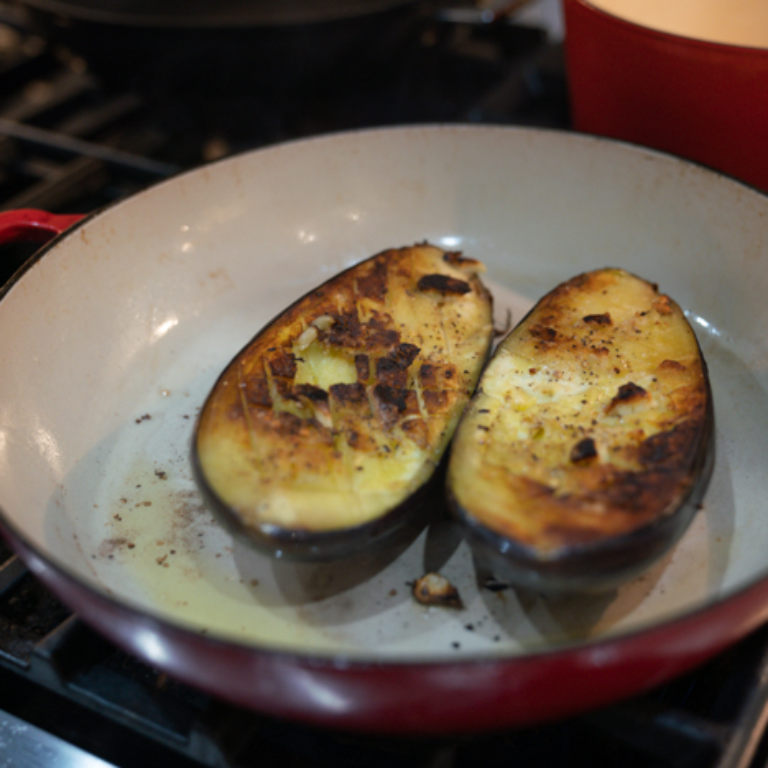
> Estimate depth: the roasted eggplant half at pixel (586, 439).
I'd estimate 315 mm.
> What distance separates the point at (372, 485) from the camera?
It's roughly 317 mm from the lens.
> Find the depth of the point at (461, 278).
Roughly 401 mm from the viewpoint.
> Of the two, the point at (497, 153) and the point at (578, 481), which is closest to the camera?
The point at (578, 481) sits closer.
> how far the roasted eggplant half at pixel (586, 439) from the point at (578, 481)
About 13 mm, straight-line.
> Could you tell me how far apart the point at (497, 153) and the point at (461, 278) really are?
I'd say 66 mm.
